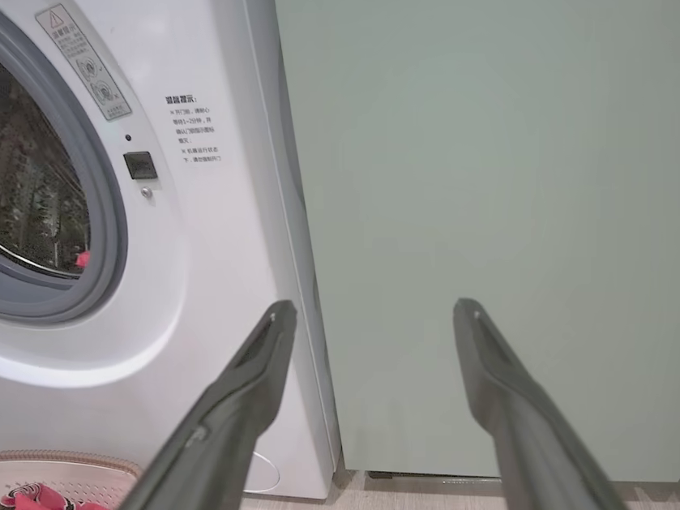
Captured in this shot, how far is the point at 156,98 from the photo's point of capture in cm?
30.1

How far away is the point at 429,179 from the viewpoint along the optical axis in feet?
1.013

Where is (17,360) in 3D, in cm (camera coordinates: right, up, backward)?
(-40.5, -13.3, -51.3)

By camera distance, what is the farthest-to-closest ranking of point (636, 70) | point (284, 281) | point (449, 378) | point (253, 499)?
1. point (253, 499)
2. point (449, 378)
3. point (284, 281)
4. point (636, 70)

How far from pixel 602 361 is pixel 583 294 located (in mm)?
88

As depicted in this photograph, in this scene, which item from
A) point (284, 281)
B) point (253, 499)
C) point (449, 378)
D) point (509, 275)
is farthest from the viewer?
point (253, 499)

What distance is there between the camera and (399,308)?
0.371 metres

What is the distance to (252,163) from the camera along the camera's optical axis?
1.040ft

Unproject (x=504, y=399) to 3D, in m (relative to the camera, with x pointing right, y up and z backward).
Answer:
(0.033, -0.029, -0.075)

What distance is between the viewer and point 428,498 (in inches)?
21.66

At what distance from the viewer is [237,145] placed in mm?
308

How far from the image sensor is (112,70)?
31.6 centimetres

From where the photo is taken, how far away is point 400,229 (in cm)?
33.2

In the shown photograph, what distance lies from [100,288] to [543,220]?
43.2 centimetres

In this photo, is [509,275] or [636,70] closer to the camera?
[636,70]

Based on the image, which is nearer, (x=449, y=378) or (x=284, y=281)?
(x=284, y=281)

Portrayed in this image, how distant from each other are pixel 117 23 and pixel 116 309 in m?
0.282

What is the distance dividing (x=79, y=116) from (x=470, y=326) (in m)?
0.371

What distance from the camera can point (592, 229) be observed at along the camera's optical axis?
1.002ft

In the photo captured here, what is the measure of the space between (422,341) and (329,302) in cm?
10.1

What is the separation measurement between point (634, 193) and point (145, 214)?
409 mm

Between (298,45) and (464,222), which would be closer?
(298,45)

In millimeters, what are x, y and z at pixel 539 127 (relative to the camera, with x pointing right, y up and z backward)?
(143, 91, -278)
